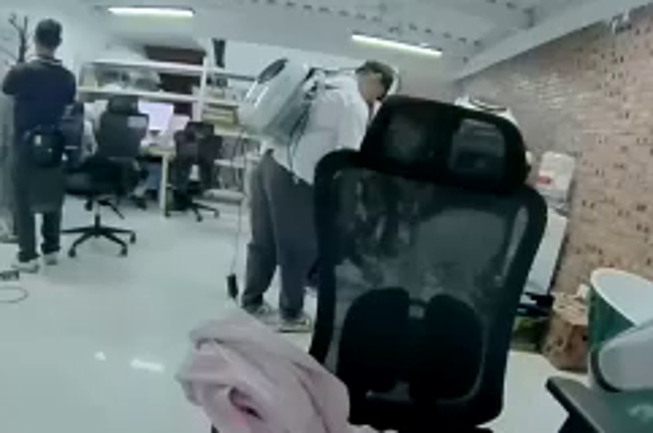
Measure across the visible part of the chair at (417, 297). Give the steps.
Physical size ≈ 42.2 cm
Opposite edges: (320, 293), (515, 302)
Apparent size = √((515 − 320)² + (302 − 293)²) = 195 px
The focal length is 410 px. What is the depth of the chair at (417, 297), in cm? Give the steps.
Depth = focal length × physical size / apparent size = 410 × 42.2 / 195 = 88.7 cm
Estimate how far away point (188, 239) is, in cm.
359.5
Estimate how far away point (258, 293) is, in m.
2.288
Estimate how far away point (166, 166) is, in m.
4.331
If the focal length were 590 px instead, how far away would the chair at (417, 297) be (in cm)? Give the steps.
Depth = focal length × physical size / apparent size = 590 × 42.2 / 195 = 127.7 cm
